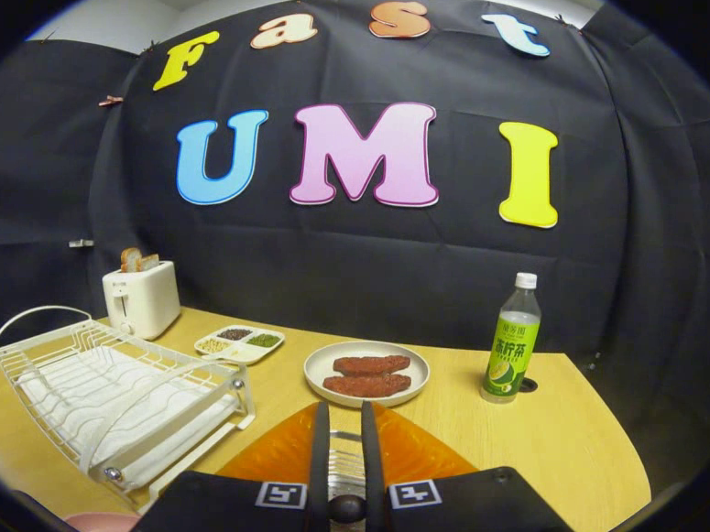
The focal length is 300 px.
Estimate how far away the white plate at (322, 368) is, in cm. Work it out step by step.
Actual size: about 19.4 cm
Edges: (304, 374), (428, 374)
Size in the image = 428 - 304 = 124 px
Depth = focal length * actual size / size in the image = 300 * 19.4 / 124 = 46.9 cm
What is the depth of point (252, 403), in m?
0.34
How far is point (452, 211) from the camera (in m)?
0.62
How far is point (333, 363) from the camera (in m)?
0.49
